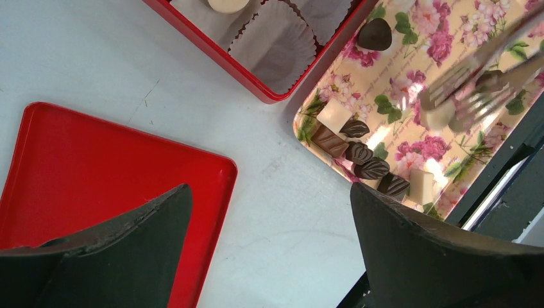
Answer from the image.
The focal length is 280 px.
camera range to the point at (513,104):
12.6 in
additional distance the point at (464,88) beyond the point at (175,207):
7.4 in
sensor-to-point at (417,151) distance:
12.3 in
distance the point at (109,202) to the point at (513,104):
18.2 in
lens-to-point at (223,88) distance:
10.9 in
